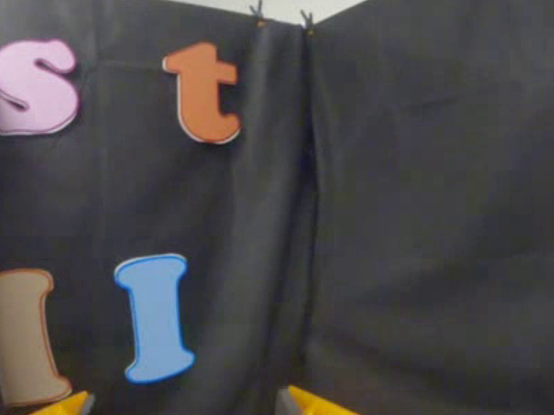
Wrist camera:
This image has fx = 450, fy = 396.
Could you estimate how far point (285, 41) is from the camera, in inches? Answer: Approx. 41.9 inches
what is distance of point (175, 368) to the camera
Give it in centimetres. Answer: Approx. 79.8 centimetres
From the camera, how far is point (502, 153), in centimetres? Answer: Approx. 72.4 centimetres
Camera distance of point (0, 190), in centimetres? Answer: Approx. 64.0 centimetres
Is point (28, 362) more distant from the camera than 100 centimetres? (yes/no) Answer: No
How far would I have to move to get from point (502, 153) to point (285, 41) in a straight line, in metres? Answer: Approx. 0.629 metres
